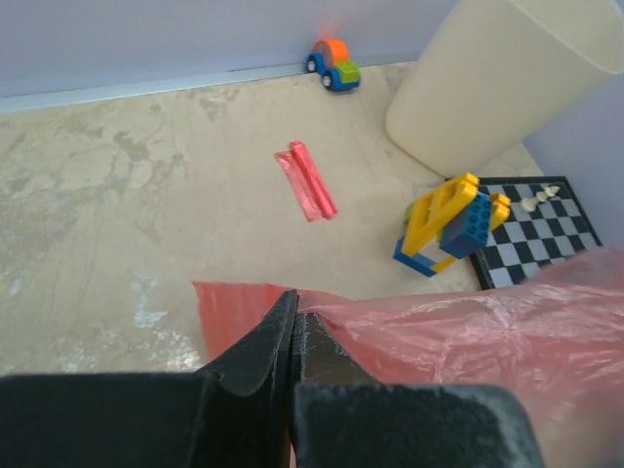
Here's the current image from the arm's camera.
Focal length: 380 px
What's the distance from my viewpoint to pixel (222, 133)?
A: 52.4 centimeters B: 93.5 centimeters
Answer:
A
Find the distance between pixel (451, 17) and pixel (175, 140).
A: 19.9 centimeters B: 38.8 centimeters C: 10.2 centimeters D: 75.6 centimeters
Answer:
B
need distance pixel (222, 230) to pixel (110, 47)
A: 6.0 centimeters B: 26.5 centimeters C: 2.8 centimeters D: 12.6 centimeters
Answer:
B
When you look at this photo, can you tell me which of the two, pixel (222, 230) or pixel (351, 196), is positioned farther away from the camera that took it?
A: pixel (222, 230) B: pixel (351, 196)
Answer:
B
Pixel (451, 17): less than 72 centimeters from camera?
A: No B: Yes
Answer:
B
